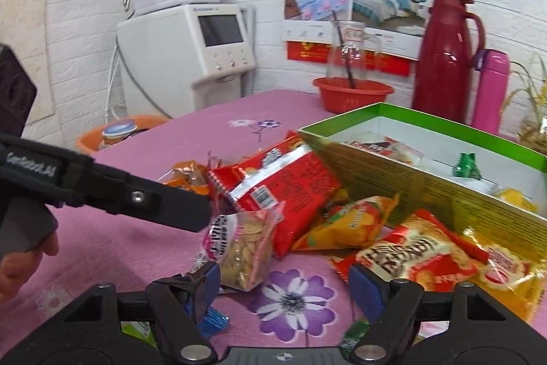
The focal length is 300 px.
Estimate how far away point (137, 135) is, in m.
0.515
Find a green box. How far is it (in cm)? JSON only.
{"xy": [506, 163], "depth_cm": 33.1}
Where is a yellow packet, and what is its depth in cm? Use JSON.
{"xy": [356, 226], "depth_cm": 21.4}
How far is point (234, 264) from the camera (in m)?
0.188
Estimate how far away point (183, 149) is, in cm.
44.8
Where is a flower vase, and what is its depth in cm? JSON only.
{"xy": [538, 134], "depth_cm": 44.6}
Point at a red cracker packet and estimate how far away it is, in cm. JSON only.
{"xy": [296, 179], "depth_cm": 26.4}
